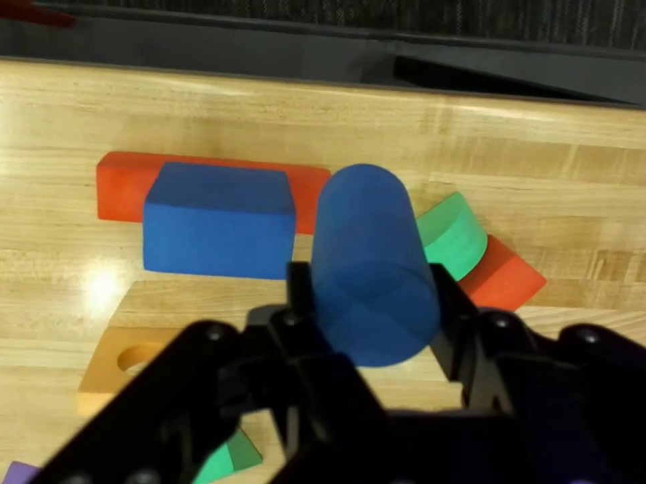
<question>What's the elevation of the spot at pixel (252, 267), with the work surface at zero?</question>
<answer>approx. 114 mm</answer>
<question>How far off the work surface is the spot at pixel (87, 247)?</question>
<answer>approx. 0 mm</answer>
